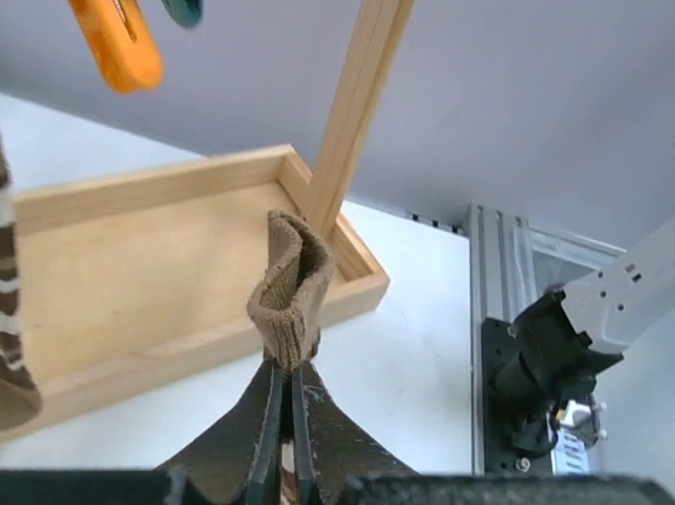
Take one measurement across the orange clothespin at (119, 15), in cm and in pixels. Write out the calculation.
Physical size: about 1.9 cm
Endpoints: (83, 32), (139, 6)
Apparent size = sqrt((139 - 83)^2 + (32 - 6)^2) = 62 px
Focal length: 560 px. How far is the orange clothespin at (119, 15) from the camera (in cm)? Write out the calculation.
Depth = focal length * physical size / apparent size = 560 * 1.9 / 62 = 17.2 cm
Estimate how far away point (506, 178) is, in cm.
76.2
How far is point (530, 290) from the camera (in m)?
0.723
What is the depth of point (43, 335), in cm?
53.1
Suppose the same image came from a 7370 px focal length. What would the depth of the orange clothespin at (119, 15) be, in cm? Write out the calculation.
Depth = focal length * physical size / apparent size = 7370 * 1.9 / 62 = 225.9 cm
